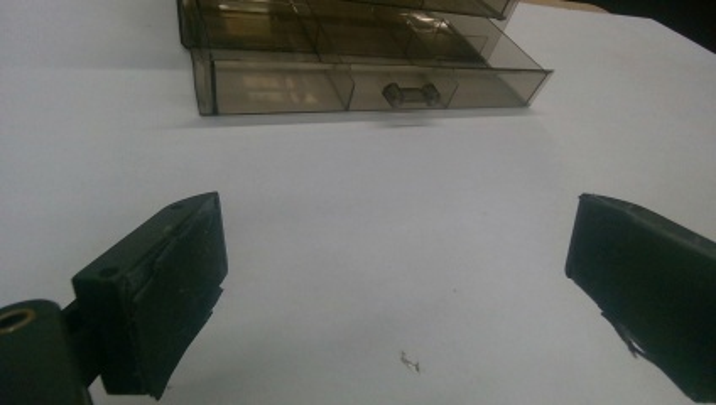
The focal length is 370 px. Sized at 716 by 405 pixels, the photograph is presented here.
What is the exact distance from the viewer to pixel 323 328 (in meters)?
0.124

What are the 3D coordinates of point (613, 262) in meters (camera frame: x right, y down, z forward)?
(0.053, 0.012, 0.075)

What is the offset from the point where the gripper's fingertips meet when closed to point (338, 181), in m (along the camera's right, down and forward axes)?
(-0.019, -0.012, 0.064)

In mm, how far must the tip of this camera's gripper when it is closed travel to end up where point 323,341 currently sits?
50

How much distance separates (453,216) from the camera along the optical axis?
178 millimetres

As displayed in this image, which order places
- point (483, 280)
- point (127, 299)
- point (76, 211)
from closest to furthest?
point (127, 299) < point (76, 211) < point (483, 280)

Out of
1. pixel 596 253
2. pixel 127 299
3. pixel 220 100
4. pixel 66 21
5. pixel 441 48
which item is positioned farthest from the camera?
pixel 441 48

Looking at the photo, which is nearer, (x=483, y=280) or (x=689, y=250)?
(x=689, y=250)

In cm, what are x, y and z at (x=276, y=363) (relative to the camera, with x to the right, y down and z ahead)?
(-2.5, 5.0, 11.3)

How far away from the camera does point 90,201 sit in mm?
136

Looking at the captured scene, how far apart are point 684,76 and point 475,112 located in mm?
387

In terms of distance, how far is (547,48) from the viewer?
392mm

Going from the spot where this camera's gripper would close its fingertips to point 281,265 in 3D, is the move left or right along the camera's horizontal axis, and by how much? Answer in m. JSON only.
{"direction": "left", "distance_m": 0.039}

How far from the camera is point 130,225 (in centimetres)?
13.3

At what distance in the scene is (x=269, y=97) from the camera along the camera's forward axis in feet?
0.613

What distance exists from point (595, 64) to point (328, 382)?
43.8 cm

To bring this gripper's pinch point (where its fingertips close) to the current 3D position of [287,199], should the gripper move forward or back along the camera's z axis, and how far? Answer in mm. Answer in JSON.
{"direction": "forward", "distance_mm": 48}

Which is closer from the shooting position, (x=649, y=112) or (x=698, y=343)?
(x=698, y=343)

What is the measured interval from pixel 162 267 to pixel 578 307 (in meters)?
0.163

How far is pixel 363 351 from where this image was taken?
0.122 m

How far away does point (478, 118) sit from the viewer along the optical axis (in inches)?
9.81

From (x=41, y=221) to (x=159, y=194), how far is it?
0.124ft

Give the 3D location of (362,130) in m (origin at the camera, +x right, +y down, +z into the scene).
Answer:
(0.002, -0.041, 0.209)

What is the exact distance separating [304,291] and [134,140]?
104 millimetres

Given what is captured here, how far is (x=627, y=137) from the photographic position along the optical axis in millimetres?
289

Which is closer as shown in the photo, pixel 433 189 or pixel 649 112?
pixel 433 189

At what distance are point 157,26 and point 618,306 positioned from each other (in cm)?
27.8
